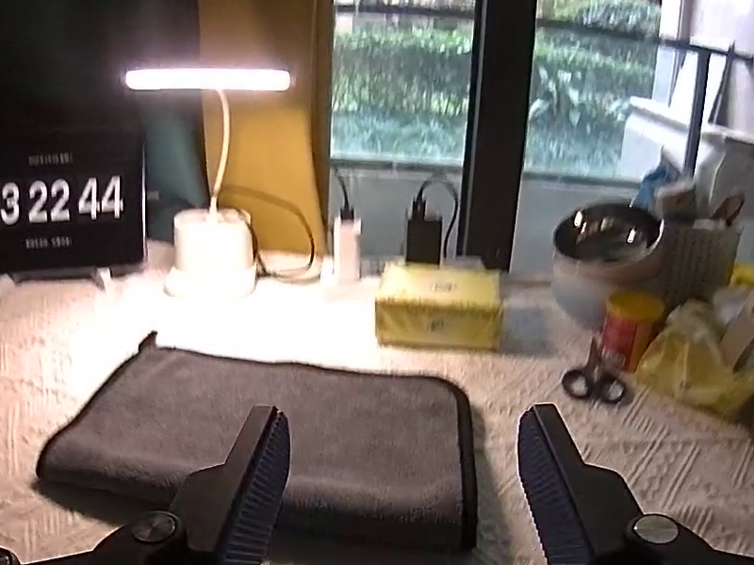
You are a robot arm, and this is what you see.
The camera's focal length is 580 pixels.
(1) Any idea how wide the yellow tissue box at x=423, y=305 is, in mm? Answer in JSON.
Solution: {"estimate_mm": 118}
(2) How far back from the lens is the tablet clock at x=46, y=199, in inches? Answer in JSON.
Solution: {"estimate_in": 24.0}
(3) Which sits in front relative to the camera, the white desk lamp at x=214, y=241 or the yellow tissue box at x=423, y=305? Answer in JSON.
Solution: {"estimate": "yellow tissue box"}
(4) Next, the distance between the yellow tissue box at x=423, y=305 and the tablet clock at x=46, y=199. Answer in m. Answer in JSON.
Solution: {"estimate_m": 0.474}
